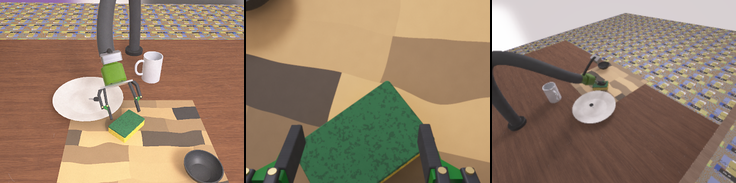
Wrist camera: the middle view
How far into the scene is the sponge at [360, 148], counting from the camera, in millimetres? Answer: Maybe 203 mm.
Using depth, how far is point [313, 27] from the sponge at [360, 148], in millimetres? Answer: Straight line: 158 mm.
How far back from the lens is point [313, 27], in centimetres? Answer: Maybe 28.9 cm.
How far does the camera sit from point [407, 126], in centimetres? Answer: 20.3 cm.
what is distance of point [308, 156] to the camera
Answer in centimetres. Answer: Somewhere near 20.8 cm.
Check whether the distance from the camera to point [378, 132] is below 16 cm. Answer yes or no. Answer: no
